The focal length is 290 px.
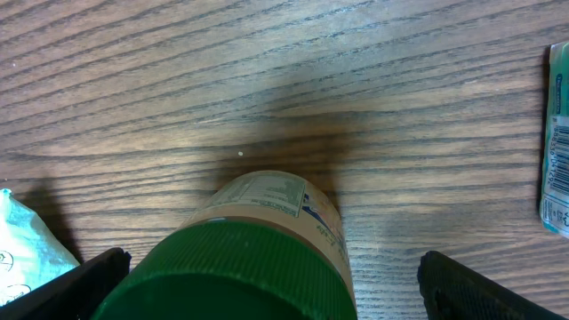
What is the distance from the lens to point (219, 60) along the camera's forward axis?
130 millimetres

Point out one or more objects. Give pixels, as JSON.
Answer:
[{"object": "green lid", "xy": [240, 266]}]

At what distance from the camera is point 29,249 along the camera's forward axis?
13.6 centimetres

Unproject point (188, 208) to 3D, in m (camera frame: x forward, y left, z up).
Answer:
(0.146, 0.047, -0.025)

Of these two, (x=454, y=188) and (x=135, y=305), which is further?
(x=454, y=188)

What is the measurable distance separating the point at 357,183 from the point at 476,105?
59 mm

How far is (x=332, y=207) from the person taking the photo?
0.128 metres

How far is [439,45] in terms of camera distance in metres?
0.118

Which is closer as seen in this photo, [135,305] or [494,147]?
[135,305]

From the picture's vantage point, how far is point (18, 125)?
15.0 centimetres

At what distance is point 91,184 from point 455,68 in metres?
0.183

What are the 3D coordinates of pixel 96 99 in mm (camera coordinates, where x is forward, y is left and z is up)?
(141, 92, 29)

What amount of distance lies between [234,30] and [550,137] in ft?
0.450

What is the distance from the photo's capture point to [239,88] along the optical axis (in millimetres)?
132

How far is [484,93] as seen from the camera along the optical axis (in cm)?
11.9

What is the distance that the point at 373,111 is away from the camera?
12.6 cm

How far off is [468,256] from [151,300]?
0.136m
